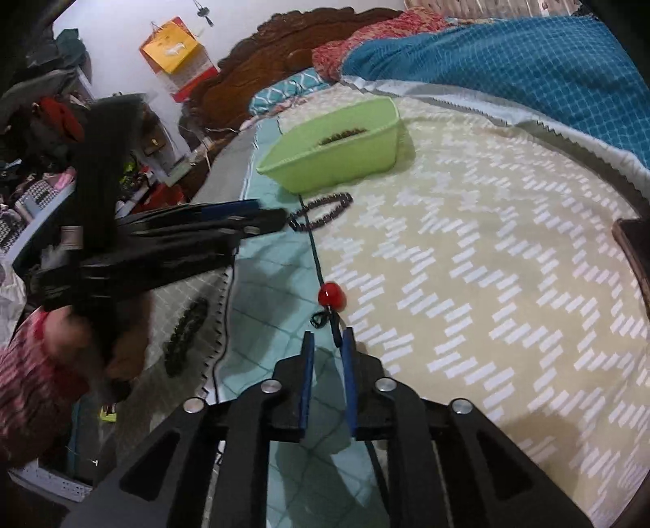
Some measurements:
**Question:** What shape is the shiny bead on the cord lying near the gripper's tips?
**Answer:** Round, like a small ball.

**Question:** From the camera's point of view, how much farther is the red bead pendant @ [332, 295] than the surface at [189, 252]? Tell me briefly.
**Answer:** By about 37 millimetres.

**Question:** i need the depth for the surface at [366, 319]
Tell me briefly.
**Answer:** Around 134 millimetres.

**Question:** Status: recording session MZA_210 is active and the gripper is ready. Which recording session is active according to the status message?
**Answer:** The active recording session is MZA_210.

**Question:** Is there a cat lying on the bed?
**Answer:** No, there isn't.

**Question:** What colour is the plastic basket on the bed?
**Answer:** The plastic basket is light green.

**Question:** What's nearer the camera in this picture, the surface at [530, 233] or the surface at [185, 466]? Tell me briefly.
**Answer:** The closer one is the surface at [185, 466].

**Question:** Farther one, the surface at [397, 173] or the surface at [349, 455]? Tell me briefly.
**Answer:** The surface at [397, 173] is deeper.

